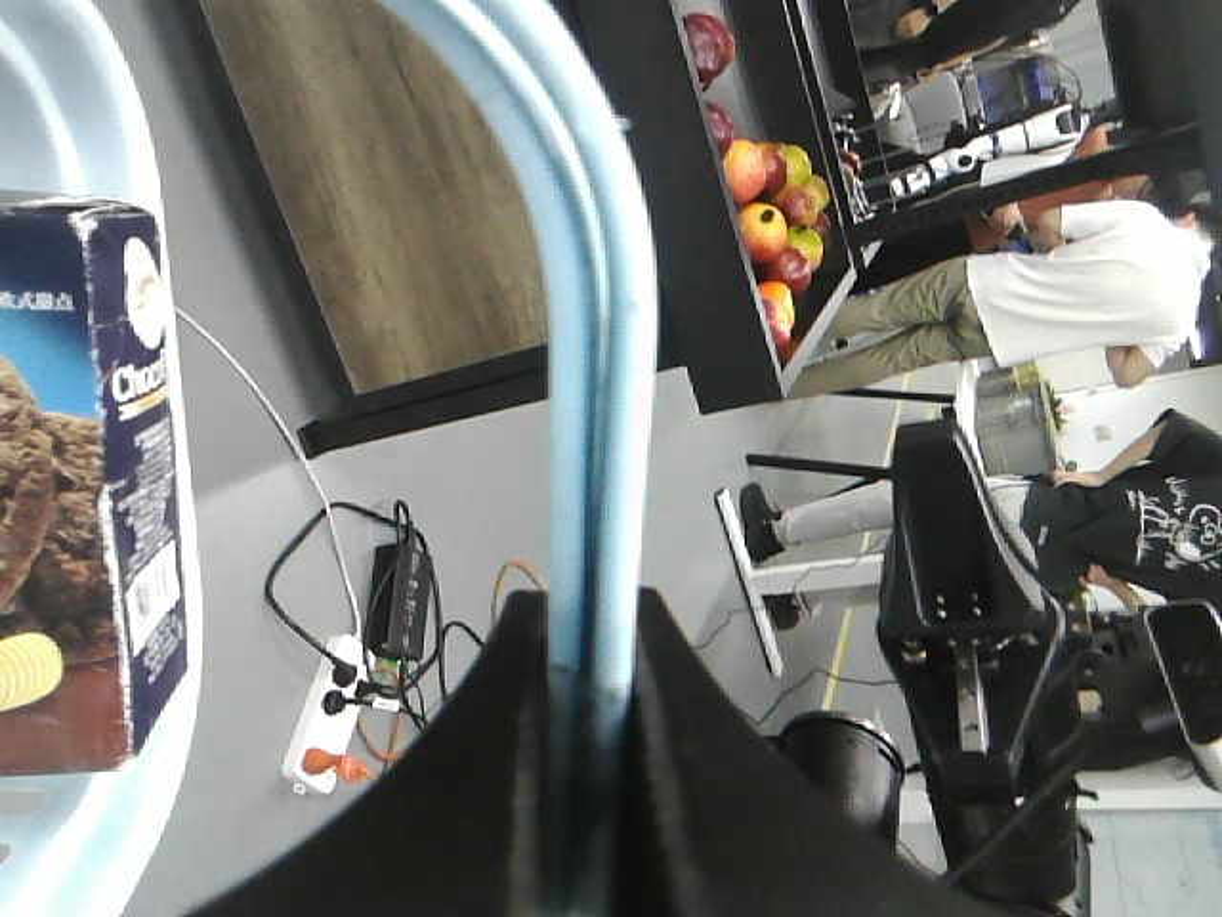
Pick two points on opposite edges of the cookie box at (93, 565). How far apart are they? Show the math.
Physical size ≈ 12.6 cm
Opposite edges: (93, 201), (93, 770)
Apparent size = 770 − 201 = 569 px
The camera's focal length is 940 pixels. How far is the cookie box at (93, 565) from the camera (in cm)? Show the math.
Depth = focal length × physical size ÷ apparent size = 940 × 12.6 ÷ 569 = 20.8 cm
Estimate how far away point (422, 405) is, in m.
1.32
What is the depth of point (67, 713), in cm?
21.0
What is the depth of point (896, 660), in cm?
36.4
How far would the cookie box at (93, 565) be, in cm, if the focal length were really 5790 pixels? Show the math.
Depth = focal length × physical size ÷ apparent size = 5790 × 12.6 ÷ 569 = 128.2 cm
